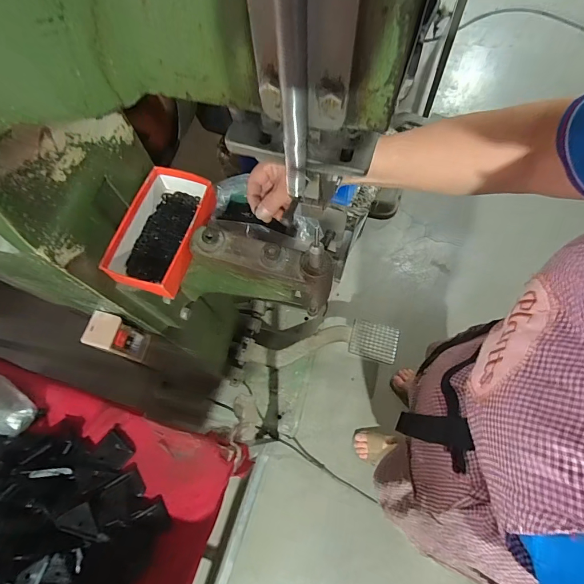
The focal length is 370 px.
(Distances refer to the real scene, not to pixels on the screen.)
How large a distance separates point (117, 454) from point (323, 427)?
2.936ft

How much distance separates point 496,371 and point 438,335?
3.629 feet

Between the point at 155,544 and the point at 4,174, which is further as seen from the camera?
the point at 155,544

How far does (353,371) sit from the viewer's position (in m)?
1.298

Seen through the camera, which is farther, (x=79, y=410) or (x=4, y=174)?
(x=79, y=410)

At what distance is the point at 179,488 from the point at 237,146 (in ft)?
1.348

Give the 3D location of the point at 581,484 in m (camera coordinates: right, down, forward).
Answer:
(0.146, 0.098, 0.186)

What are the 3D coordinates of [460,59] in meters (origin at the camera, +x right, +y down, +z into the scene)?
(0.860, -1.187, 1.879)

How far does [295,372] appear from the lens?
4.093 feet

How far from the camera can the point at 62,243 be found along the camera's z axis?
0.378 metres

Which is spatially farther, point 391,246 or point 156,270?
point 391,246

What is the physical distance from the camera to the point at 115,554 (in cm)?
41.0

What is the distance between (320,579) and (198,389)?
2.285 feet

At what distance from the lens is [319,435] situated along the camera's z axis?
124.3 cm

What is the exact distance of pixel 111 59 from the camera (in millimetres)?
172

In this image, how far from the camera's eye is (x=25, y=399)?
0.466m

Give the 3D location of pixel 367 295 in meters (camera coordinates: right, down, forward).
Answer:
(0.291, 0.012, 1.415)

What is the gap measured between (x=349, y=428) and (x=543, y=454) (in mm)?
1111

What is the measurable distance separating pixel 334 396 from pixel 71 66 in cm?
122.2

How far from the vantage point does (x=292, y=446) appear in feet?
4.013

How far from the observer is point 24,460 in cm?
43.7

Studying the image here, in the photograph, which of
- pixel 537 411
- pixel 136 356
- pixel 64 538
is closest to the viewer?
pixel 537 411

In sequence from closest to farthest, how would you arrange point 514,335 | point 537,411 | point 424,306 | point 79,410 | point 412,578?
point 537,411, point 514,335, point 79,410, point 412,578, point 424,306
